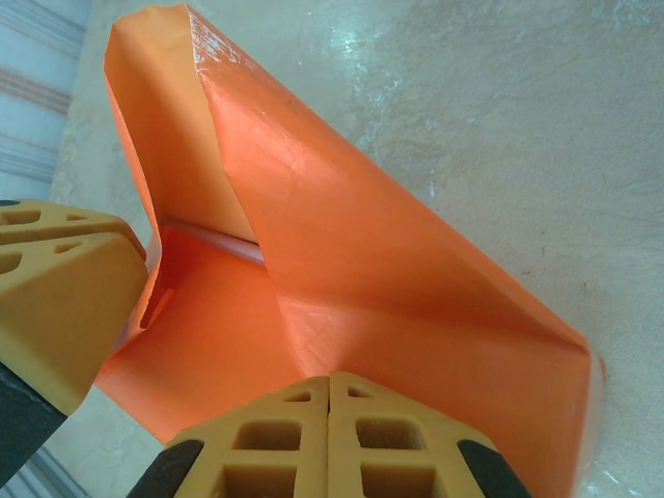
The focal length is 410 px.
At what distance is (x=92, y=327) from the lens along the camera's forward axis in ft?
0.32

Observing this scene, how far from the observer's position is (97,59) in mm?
550

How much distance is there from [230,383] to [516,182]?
185 mm

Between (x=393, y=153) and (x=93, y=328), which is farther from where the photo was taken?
(x=393, y=153)

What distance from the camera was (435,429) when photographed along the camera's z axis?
67 millimetres

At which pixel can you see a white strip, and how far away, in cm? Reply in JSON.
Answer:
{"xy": [213, 241], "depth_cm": 12.0}

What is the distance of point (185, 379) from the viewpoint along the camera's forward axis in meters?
0.12

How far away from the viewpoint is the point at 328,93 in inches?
12.12

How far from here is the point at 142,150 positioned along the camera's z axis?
10.1 centimetres

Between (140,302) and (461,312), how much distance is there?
0.09 metres

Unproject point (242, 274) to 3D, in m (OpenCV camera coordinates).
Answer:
(-0.025, 0.008, 0.116)

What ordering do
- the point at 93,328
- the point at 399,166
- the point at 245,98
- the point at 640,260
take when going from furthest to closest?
1. the point at 399,166
2. the point at 640,260
3. the point at 93,328
4. the point at 245,98

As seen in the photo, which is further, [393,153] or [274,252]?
[393,153]

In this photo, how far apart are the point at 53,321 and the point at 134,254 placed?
0.03 m

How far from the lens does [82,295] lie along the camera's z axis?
94 millimetres

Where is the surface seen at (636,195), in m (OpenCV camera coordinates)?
(0.145, -0.024, 0.191)

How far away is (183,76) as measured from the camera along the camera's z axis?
8.4 centimetres

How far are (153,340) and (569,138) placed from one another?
0.22m
